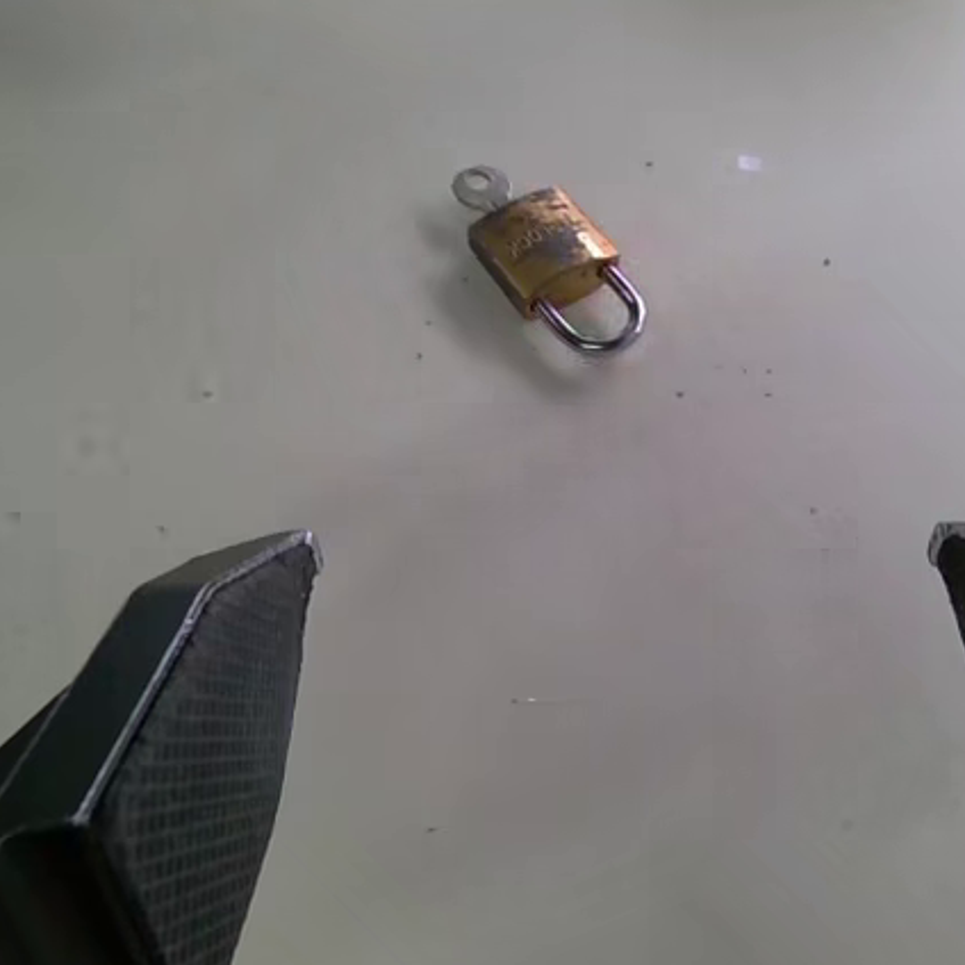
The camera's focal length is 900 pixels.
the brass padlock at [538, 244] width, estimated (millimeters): 25
